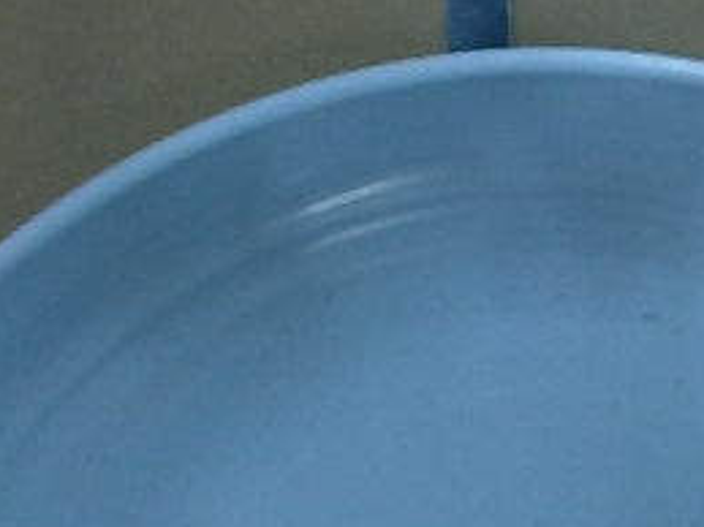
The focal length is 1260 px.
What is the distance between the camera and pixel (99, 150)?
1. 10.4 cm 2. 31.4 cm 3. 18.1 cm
3. 18.1 cm
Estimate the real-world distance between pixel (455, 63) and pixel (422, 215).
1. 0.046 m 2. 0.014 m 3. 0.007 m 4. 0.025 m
4. 0.025 m
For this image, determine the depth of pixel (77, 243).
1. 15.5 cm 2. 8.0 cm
1. 15.5 cm
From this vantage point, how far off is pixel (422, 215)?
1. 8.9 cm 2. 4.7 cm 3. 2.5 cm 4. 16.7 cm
4. 16.7 cm
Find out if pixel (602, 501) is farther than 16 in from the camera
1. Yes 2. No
2. No
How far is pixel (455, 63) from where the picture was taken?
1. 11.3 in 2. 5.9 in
2. 5.9 in
